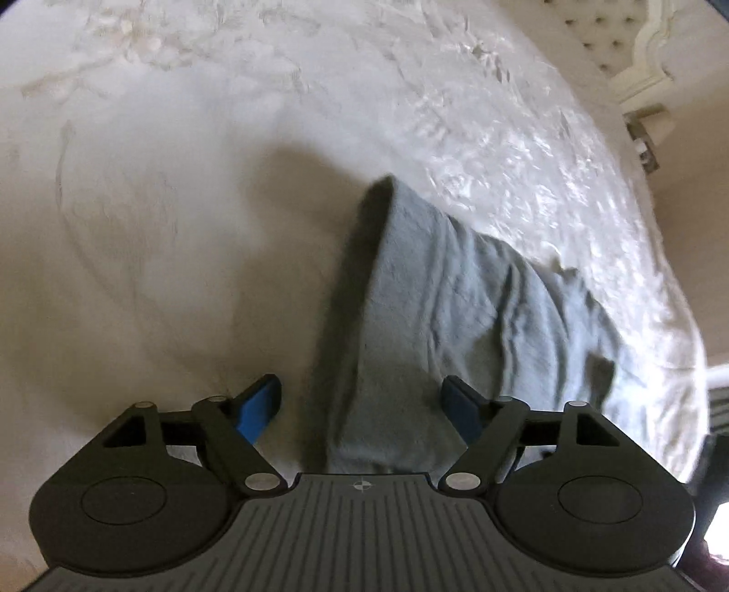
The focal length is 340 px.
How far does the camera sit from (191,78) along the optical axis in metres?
0.142

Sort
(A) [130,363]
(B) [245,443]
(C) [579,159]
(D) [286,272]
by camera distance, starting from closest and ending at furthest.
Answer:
(B) [245,443] < (A) [130,363] < (D) [286,272] < (C) [579,159]

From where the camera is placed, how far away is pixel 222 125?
15.0cm

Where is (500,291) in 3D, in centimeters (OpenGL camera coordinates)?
(8.9, 1.2, -21.1)

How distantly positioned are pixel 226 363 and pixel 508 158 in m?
0.322

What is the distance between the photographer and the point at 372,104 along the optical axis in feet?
0.701

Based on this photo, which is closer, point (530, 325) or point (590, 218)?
point (530, 325)

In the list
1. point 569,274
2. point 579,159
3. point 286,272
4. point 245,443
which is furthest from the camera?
point 579,159

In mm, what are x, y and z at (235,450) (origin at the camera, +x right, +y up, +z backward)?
(-30, -33, -74)

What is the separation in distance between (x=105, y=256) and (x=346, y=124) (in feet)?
0.521

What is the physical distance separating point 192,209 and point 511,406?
0.148m

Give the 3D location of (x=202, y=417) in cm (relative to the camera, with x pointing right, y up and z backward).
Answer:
(-4.5, -3.0, -8.7)

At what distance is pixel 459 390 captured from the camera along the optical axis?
131 mm

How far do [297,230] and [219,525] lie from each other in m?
0.138

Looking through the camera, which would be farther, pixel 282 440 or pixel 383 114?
pixel 383 114

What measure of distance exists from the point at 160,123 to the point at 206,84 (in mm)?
39

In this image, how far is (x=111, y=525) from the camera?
0.137ft

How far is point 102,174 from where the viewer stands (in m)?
0.114

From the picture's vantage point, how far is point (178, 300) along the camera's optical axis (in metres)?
0.128

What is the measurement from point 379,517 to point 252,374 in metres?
0.100

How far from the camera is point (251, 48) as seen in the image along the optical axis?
0.168 meters

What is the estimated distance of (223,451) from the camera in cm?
7.2

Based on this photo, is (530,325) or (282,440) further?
(530,325)
